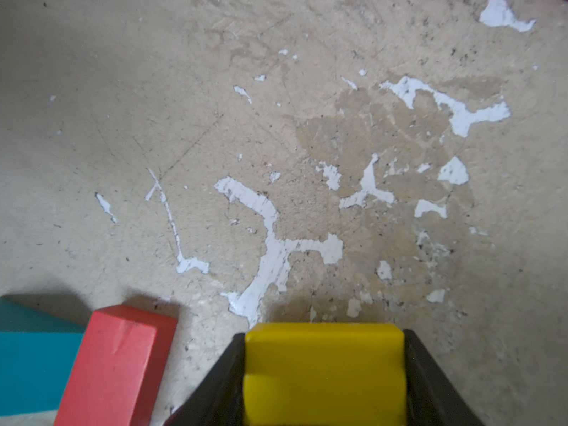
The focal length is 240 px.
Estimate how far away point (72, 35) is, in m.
0.139
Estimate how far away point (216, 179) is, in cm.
12.4
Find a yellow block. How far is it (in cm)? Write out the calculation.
Pixel: (323, 373)
Edge pixels: (245, 374), (405, 374)
Span in the image = 405 − 245 = 160 px
Physical span ≈ 5.5 cm
Depth = focal length × physical span ÷ span in the image = 240 × 5.5 ÷ 160 = 8.2 cm
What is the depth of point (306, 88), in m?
0.133
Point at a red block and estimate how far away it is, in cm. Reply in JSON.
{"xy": [117, 371], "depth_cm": 9.5}
